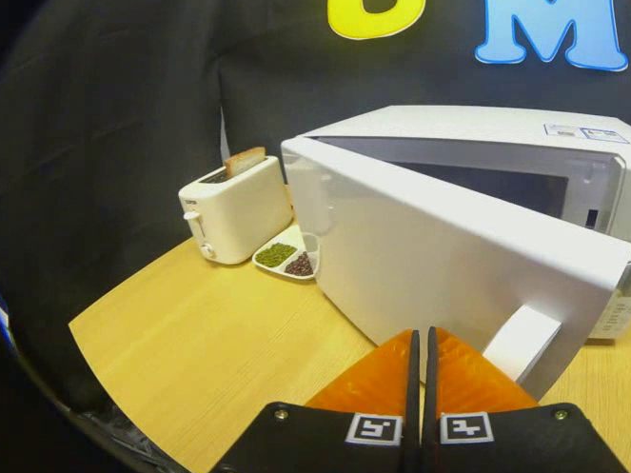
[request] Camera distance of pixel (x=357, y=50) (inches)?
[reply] around 25.7 in
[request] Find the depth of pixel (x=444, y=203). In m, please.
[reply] around 0.145 m
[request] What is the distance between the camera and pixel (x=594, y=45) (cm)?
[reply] around 31.2 cm
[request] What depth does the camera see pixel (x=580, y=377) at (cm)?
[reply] around 20.8 cm
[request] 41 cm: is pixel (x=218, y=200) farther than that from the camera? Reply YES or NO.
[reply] YES
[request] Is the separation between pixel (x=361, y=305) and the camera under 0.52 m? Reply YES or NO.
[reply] YES
